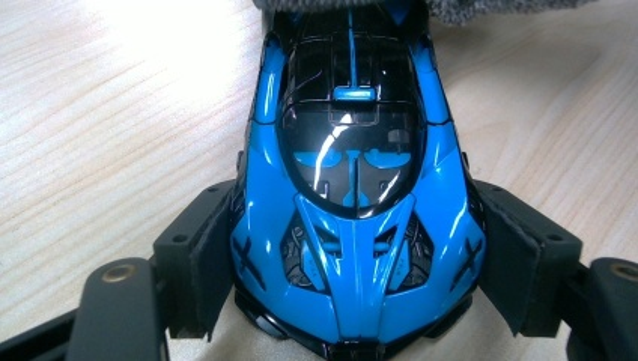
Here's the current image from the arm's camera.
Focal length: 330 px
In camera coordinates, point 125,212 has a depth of 11.1 centimeters.
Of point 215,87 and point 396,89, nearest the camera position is point 396,89.
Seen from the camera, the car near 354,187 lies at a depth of 7.9 centimeters.
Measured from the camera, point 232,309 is 9.5 centimeters away.
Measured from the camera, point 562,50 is 15.3 centimeters away.
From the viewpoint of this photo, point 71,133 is 12.8 centimeters away.
